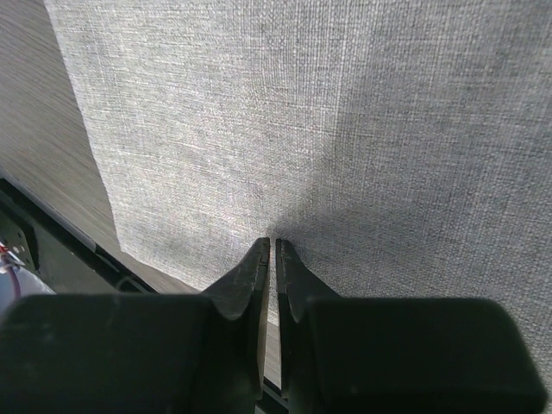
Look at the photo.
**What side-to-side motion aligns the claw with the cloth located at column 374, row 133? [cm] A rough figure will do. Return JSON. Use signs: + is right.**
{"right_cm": 3}

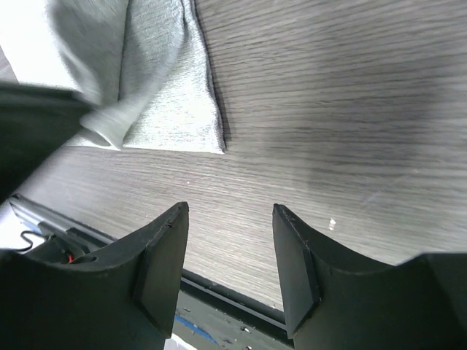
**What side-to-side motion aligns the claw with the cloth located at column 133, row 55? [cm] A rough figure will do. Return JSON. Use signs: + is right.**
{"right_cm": -6}

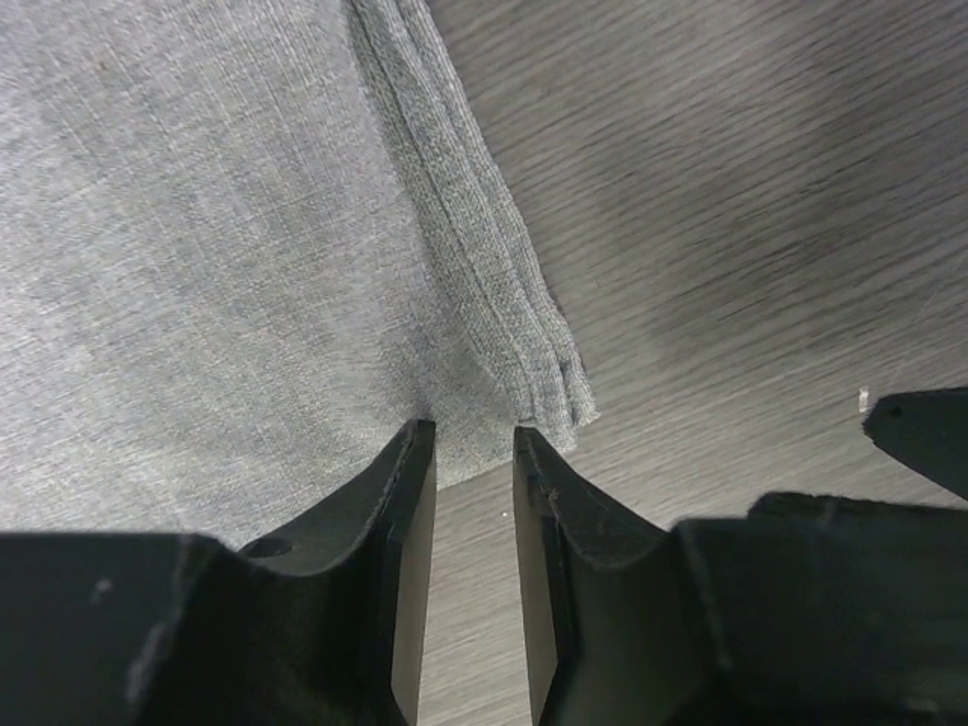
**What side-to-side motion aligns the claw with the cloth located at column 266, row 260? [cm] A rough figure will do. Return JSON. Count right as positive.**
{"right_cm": -5}

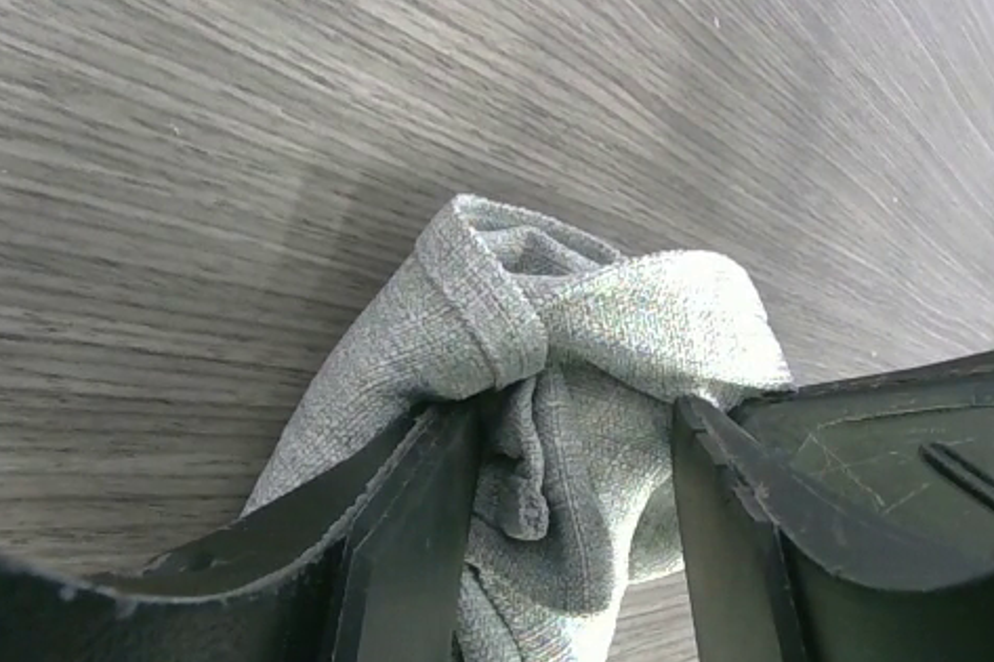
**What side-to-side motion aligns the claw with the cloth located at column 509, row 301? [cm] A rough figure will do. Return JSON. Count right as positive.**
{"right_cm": -1}

